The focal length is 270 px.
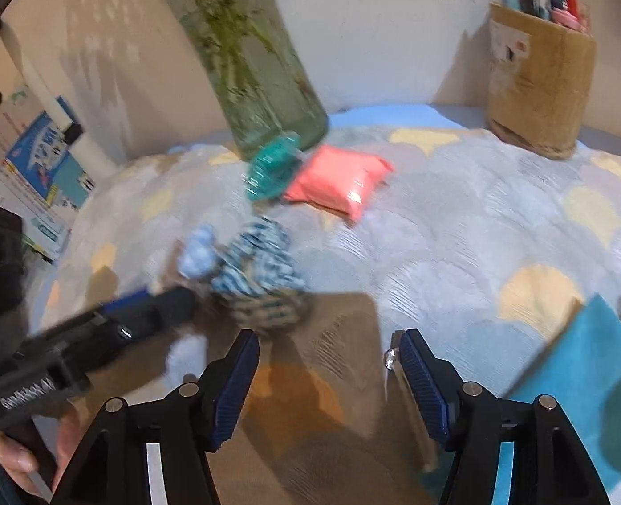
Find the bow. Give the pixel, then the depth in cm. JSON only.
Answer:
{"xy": [253, 269], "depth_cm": 13.4}

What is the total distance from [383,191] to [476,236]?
0.067 metres

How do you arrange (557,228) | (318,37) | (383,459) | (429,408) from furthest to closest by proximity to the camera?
(318,37)
(557,228)
(383,459)
(429,408)

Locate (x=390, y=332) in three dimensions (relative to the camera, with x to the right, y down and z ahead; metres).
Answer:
(0.038, 0.038, 0.124)

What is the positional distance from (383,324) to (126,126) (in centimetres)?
45.8

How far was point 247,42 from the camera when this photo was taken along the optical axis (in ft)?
0.568

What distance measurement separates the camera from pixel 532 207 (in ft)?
0.425

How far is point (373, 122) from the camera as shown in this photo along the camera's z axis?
0.762ft

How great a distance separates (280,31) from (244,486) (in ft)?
1.002

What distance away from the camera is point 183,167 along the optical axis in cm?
28.6

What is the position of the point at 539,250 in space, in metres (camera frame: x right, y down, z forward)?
(0.129, -0.003, 0.116)

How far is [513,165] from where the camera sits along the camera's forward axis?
0.486 ft

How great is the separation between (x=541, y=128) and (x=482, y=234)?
11.2 centimetres

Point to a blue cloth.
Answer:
(591, 380)

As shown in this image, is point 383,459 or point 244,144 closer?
point 383,459

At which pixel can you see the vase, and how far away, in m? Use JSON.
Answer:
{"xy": [262, 64], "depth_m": 0.191}

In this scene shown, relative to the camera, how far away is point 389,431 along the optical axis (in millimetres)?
99

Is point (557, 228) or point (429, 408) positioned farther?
point (557, 228)

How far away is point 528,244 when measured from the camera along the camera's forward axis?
0.396 ft

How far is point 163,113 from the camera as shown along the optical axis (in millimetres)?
310
